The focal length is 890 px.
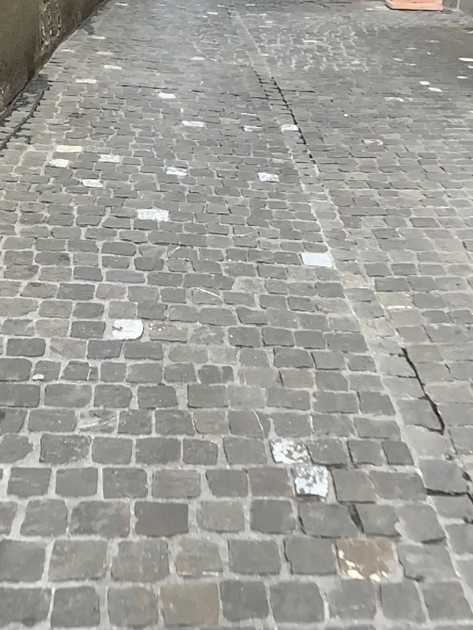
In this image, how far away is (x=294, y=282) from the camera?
114 inches

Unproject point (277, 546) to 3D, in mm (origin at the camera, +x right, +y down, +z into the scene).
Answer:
(82, 454, 1822)

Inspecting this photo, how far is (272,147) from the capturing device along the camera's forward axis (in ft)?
13.7

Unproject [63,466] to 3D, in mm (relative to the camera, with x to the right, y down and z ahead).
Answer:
(-368, 320, 1968)

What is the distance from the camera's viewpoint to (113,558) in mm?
1754

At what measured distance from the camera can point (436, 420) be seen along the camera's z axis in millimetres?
2269

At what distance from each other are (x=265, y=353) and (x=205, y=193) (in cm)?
122

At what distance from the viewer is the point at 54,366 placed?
7.57ft

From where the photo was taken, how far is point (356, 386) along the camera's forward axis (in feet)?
7.80

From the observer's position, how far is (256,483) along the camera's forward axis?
199cm

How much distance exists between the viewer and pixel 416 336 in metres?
2.64

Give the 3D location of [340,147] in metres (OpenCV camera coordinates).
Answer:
(0.50, -0.81, 4.27)

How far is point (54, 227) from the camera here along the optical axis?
3.07m

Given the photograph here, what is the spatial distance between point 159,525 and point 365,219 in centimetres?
189
